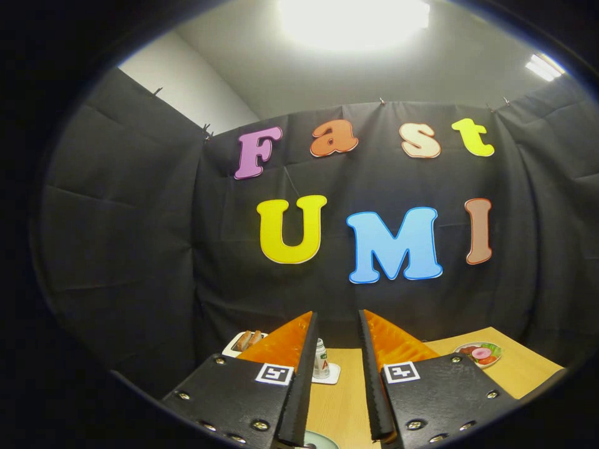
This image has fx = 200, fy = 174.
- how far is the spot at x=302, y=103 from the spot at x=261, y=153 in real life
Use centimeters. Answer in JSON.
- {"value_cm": 148.8}
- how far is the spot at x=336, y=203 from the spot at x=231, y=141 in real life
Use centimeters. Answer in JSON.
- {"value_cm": 67.1}
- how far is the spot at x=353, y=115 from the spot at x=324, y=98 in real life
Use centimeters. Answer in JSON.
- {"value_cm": 133.8}
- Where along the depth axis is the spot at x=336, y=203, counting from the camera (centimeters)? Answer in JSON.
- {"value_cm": 71.4}
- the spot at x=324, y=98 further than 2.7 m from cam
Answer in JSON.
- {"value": false}
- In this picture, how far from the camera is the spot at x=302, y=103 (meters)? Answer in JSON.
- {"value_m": 1.826}
